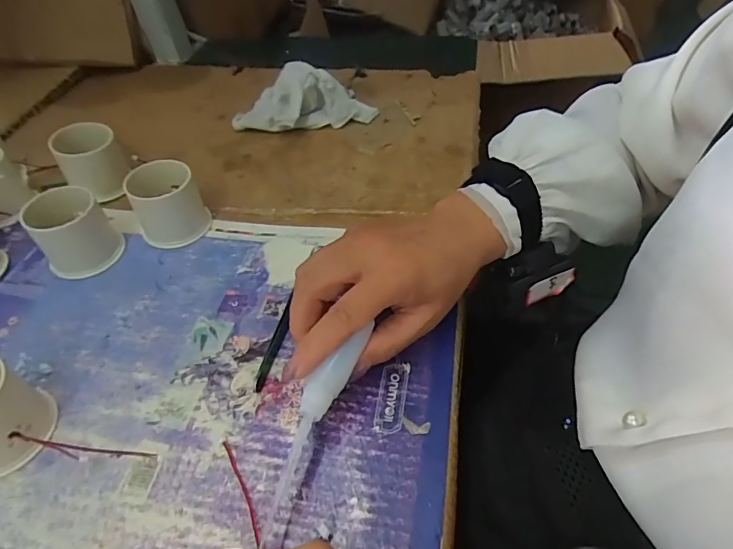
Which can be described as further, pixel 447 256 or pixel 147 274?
pixel 147 274

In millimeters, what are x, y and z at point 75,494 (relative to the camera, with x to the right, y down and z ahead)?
(-158, 120, 253)

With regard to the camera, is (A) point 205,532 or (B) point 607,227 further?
(B) point 607,227

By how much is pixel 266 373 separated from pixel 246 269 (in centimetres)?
9.7

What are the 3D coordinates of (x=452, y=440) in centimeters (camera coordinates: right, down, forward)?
(4.8, 9.4, 26.3)

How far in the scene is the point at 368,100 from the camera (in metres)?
0.534

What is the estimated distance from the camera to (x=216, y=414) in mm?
280

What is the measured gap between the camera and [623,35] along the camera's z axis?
1213 millimetres

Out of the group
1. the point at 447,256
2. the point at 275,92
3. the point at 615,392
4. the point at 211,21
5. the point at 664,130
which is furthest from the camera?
the point at 211,21

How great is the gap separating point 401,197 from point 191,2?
3.033 ft

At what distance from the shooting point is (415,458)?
0.840 feet

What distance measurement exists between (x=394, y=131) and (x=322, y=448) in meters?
0.338

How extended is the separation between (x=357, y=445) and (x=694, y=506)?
0.156 meters

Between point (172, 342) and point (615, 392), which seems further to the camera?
point (172, 342)

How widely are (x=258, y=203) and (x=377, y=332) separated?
0.663ft

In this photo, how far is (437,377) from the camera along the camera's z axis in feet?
0.952

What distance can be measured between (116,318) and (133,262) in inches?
2.22

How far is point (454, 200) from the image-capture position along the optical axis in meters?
0.325

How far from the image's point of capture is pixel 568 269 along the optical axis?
33.6 centimetres

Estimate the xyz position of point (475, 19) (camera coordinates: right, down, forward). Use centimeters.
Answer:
(36.0, -84.8, 154.5)

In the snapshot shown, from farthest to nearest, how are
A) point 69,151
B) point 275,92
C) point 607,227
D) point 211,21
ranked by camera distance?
1. point 211,21
2. point 275,92
3. point 69,151
4. point 607,227

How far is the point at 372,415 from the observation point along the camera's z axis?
0.274m

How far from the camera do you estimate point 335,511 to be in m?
0.242
